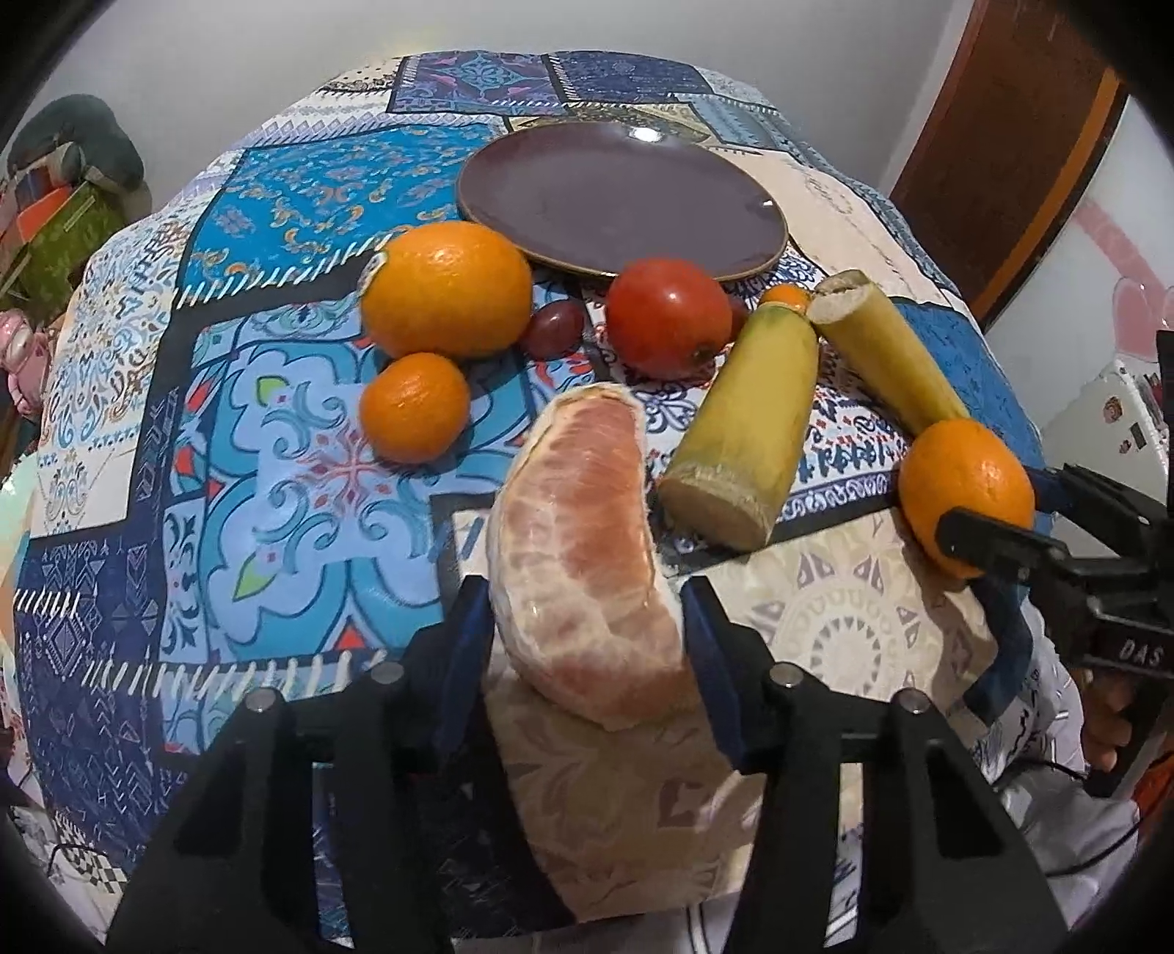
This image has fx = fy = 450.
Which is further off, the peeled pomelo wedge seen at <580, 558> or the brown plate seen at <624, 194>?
That would be the brown plate.

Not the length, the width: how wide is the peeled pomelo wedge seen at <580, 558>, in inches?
1.6 in, roughly.

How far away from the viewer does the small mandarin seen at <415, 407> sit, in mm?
It's roughly 126 mm from the lens.

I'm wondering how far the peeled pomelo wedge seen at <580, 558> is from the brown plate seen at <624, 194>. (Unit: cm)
Roughly 23.9 cm.

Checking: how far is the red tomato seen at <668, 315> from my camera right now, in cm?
Roughly 14.7 cm.

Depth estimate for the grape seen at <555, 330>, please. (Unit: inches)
About 6.6 in from the camera.

